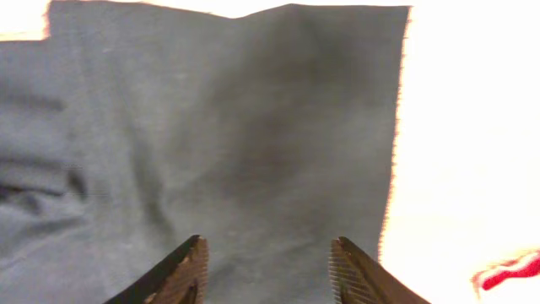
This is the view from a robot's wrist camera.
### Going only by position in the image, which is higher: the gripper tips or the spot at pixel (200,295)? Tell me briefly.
The gripper tips are higher in the image.

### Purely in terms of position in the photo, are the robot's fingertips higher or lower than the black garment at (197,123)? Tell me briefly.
In the photo, the robot's fingertips appear lower than the black garment at (197,123).

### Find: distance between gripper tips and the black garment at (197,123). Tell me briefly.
About 113 millimeters.

